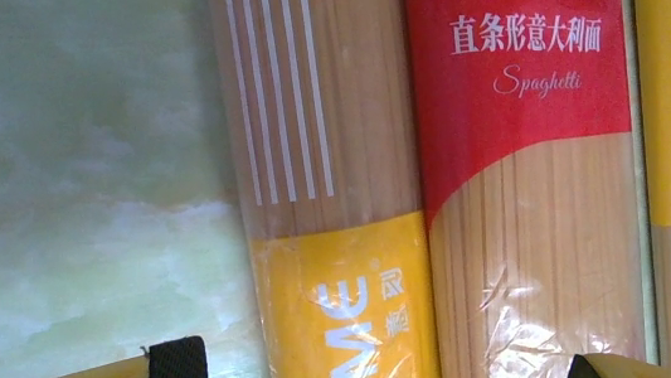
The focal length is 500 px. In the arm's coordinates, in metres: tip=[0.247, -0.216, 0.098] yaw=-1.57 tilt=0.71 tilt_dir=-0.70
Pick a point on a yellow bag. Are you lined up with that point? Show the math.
Yellow bag: pixel (341, 305)
Spot straight below the gripper: (285, 291)
Error right in the picture ≈ 0.016 m
Error up in the picture ≈ -0.004 m
Picture right, in the arm's axes = (cos(yaw), sin(yaw)) = (cos(-1.57), sin(-1.57)) = (0.001, -1.000)
Picture up, in the arm's axes = (-sin(yaw), cos(yaw)) = (1.000, 0.001)
Move = error right · picture right + error up · picture up = 0.016 · (0.001, -1.000) + (-0.004) · (1.000, 0.001) = (-0.004, -0.016) m
Target = tip + move = (0.247, -0.216) + (-0.004, -0.016) = (0.243, -0.232) m
Length of the move = √((-0.004)² + (-0.016)²) = 0.016 m
Lined up (within 0.02 m)? 0.016 < 0.02, so yes
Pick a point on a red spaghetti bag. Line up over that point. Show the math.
Red spaghetti bag: pixel (530, 179)
Spot straight below the gripper: (285, 291)
Error right in the picture ≈ 0.075 m
Error up in the picture ≈ 0.036 m
Picture right, in the arm's axes = (cos(yaw), sin(yaw)) = (cos(-1.57), sin(-1.57)) = (0.001, -1.000)
Picture up, in the arm's axes = (-sin(yaw), cos(yaw)) = (1.000, 0.001)
Move = error right · picture right + error up · picture up = 0.075 · (0.001, -1.000) + 0.036 · (1.000, 0.001) = (0.036, -0.075) m
Target = tip + move = (0.247, -0.216) + (0.036, -0.075) = (0.283, -0.291) m
Length of the move = √(0.036² + (-0.075)²) = 0.083 m
Lined up to begin with (within 0.02 m)? 0.083 ≥ 0.02, so no
